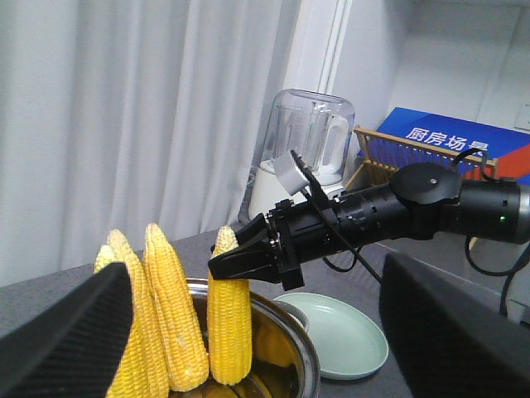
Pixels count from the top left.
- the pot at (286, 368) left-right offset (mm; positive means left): -38
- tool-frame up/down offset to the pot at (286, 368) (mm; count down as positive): 270
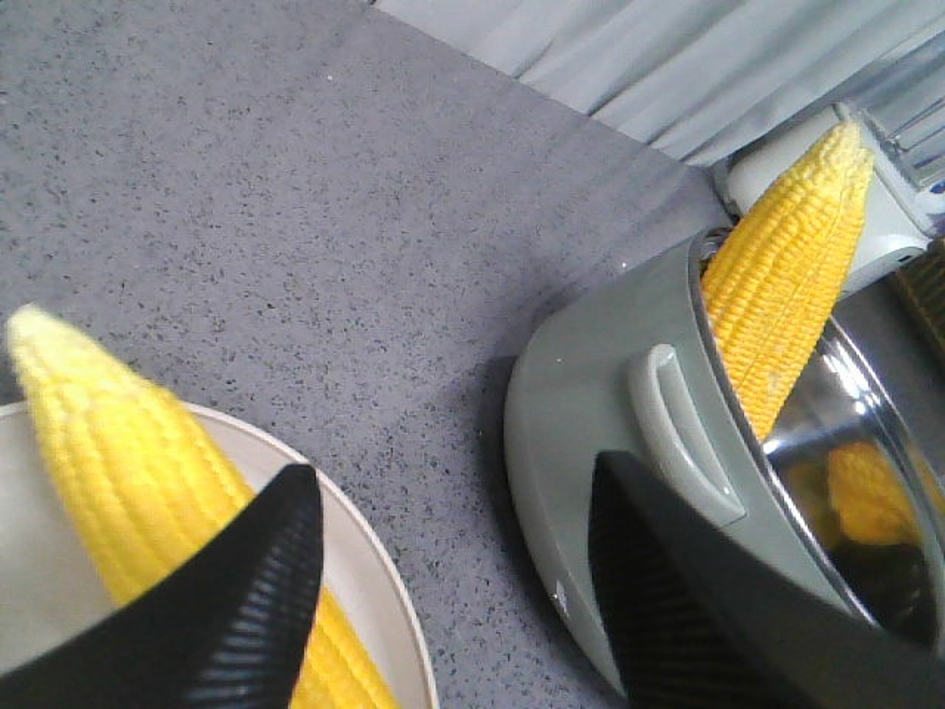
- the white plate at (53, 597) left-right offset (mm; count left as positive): 114
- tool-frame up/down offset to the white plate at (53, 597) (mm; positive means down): 78
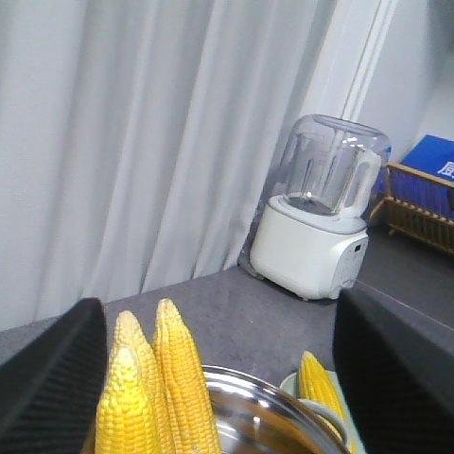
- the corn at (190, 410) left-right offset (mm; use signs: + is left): 20
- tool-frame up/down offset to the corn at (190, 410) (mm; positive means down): 243
